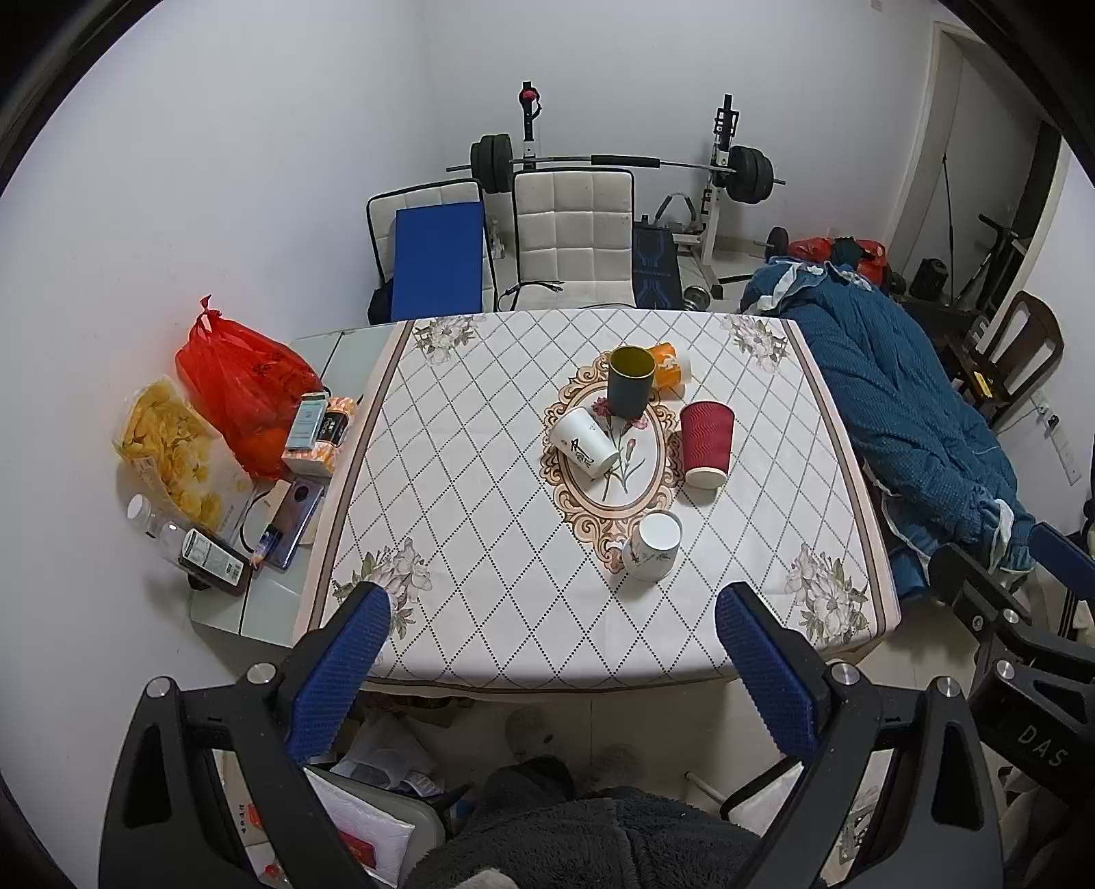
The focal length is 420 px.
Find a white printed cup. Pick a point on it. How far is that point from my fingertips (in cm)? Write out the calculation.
Where the fingertips would meet: pixel (549, 573), depth ≈ 13.1 cm
White printed cup: pixel (575, 433), depth ≈ 58.2 cm
Forward = object depth - fingertip depth = 58.2 - 13.1 = 45.1 cm
Right of the fingertips ≈ 3.6 cm
Down from the fingertips ≈ -7.7 cm
Distance = √(forward² + right² + down²) = √(45.1² + 3.6² + (-7.7)²) = 45.9 cm
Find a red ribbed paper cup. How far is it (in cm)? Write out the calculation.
Location: (705, 421)
Opposite edges: (706, 401), (706, 488)
Size in pixels = 488 - 401 = 87 px
Physical size ≈ 12.5 cm
Depth = focal length × physical size / size in pixels = 420 × 12.5 / 87 = 60.3 cm
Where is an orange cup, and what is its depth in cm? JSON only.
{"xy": [671, 362], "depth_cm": 64.6}
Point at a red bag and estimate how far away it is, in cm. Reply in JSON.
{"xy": [245, 381], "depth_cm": 55.9}
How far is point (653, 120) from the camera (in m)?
1.620
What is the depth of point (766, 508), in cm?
56.8
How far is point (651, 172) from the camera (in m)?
1.905
